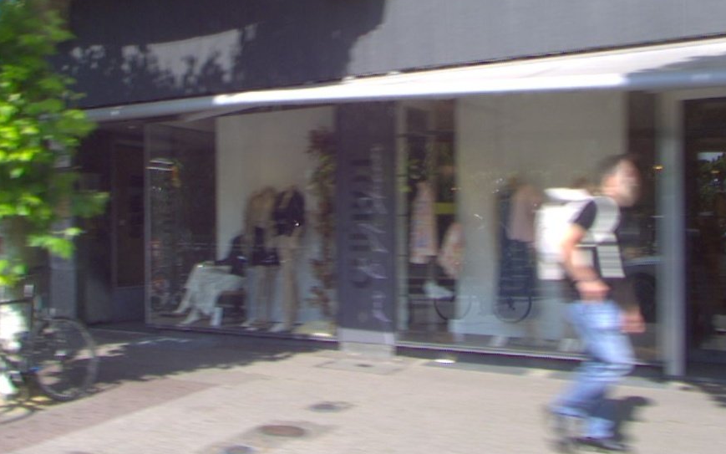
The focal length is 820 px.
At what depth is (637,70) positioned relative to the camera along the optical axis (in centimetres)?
610

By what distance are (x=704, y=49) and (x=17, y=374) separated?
5.92 metres

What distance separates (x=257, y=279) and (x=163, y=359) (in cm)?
193

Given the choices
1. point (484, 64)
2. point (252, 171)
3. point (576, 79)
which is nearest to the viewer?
point (576, 79)

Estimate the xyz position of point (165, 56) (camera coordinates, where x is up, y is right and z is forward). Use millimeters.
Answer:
(1965, -2382, 9685)

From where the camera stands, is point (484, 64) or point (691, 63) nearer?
point (691, 63)

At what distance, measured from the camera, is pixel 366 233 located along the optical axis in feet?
27.8

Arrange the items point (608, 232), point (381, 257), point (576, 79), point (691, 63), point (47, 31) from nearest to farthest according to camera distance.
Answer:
point (608, 232), point (576, 79), point (691, 63), point (47, 31), point (381, 257)

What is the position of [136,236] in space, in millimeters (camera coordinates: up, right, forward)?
(-126, -3339, 11828)

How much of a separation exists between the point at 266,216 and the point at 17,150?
390cm

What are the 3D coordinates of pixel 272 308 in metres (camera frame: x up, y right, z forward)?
(-0.96, -1.13, 10.03)

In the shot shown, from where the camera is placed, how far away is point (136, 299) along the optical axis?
11.5 meters

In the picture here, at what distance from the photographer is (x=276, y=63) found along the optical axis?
8.95 m

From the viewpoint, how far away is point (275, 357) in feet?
27.8

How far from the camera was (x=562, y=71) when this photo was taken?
21.8 ft

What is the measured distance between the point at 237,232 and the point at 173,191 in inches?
105

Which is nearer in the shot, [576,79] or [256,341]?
[576,79]

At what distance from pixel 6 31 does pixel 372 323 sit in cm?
437

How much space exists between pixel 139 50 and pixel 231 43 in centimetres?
140

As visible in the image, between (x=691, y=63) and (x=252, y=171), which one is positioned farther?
(x=252, y=171)

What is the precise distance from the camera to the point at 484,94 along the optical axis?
19.5ft

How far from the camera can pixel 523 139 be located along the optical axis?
337 inches

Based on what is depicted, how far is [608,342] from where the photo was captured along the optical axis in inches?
196
